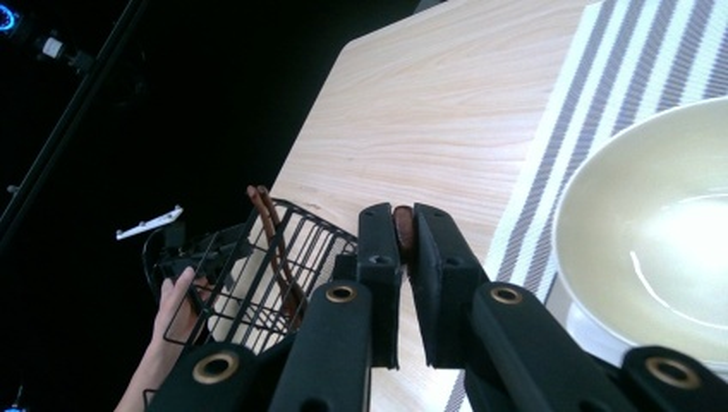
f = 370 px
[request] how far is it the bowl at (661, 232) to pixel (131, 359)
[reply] 141.1 centimetres.
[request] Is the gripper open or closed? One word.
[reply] Closed
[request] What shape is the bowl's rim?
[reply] The bowl's rim is round.
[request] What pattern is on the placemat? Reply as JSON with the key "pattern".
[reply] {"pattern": "stripes"}
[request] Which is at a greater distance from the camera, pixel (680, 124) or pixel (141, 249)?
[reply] Pixel (141, 249).
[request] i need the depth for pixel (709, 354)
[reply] 16.4 centimetres.
